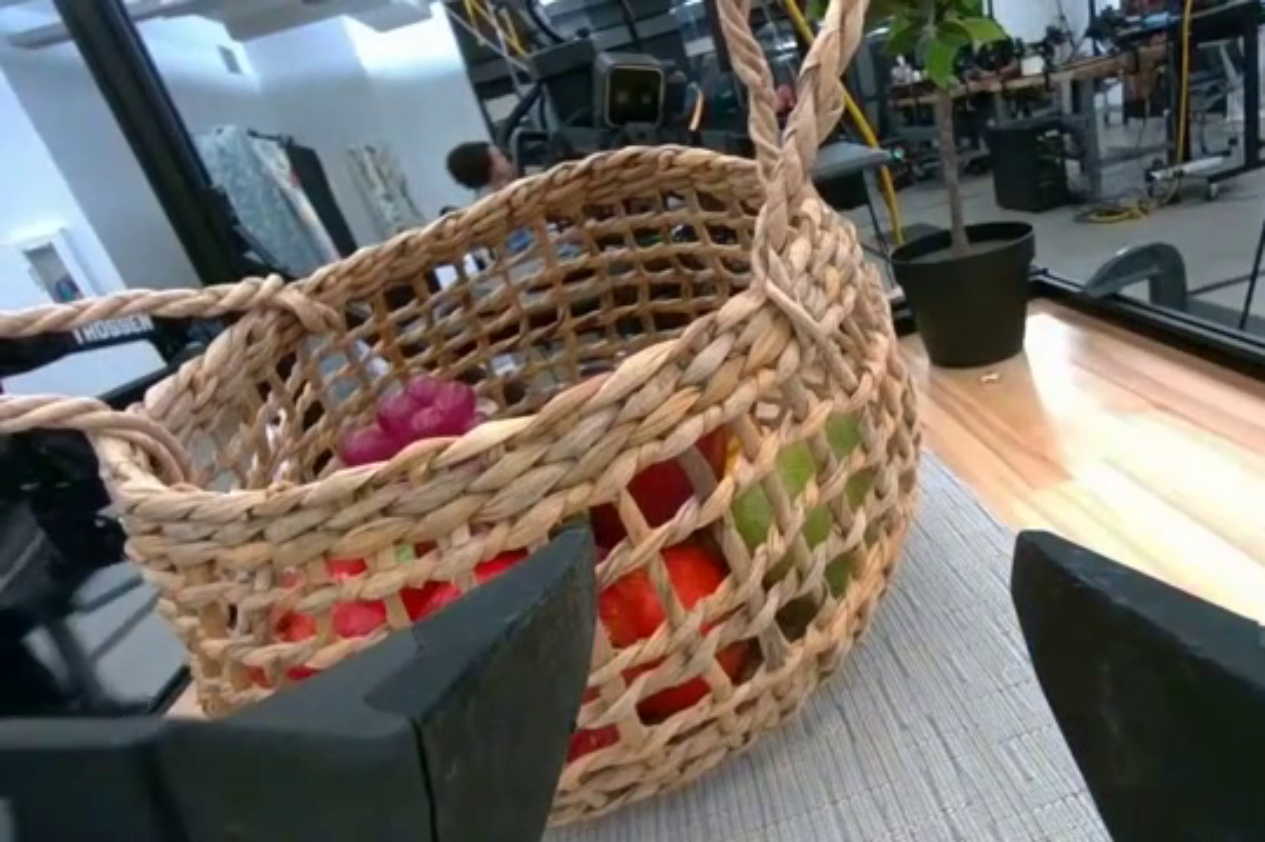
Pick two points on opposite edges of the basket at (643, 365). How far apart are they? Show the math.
Actual span ~ 25.0 cm
Edge pixels: (170, 622), (888, 314)
Span in pixels = sqrt((888 - 170)**2 + (622 - 314)**2) = 781 px
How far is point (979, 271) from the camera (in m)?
0.592
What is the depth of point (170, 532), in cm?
20.4
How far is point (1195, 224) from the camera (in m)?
3.804
